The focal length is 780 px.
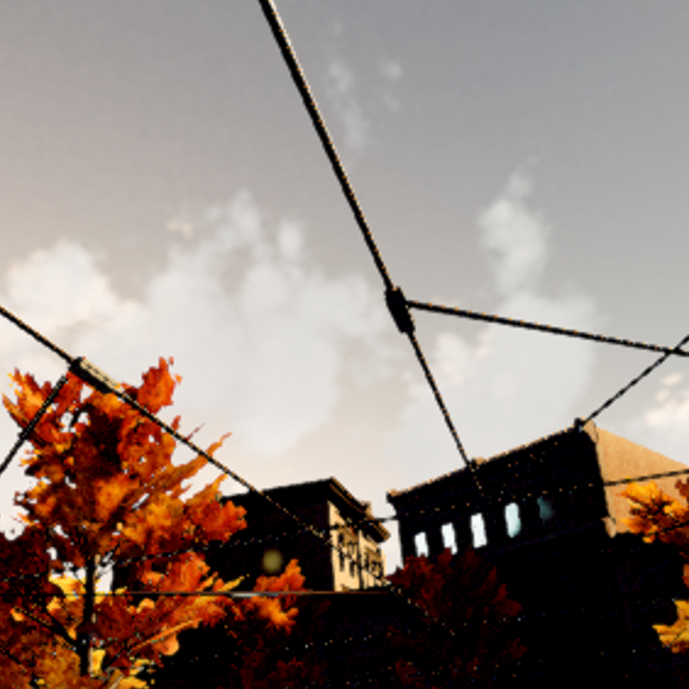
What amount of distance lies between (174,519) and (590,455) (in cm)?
1997

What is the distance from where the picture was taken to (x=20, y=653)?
12.1 metres

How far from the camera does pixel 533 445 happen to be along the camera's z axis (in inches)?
1209

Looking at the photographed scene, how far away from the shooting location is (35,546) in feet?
40.8

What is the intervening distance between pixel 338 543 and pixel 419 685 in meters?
10.4

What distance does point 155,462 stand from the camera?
13.7m

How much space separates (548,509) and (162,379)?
21699 mm

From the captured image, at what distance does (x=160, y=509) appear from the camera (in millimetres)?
12627

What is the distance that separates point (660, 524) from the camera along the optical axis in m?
20.4

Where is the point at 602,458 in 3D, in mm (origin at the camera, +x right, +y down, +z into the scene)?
(9899, 4524, 29346)

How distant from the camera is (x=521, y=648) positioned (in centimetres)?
2705

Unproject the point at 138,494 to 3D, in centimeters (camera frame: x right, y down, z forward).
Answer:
(-348, 262, 1306)

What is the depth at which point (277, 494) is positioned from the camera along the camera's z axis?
3566cm

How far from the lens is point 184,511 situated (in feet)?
45.9

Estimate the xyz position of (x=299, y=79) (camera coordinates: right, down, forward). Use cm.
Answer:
(-11, -61, 204)

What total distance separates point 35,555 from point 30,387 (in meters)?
2.57
